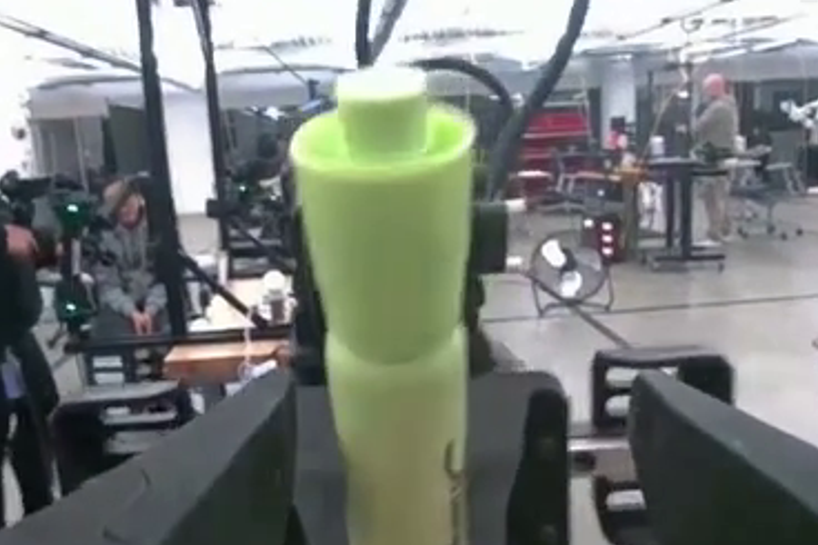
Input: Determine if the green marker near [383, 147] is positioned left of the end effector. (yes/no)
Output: yes
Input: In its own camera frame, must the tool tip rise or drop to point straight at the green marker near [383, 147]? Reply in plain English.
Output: In the camera picture, the jaws need to travel toward the green marker near [383, 147] by going up.
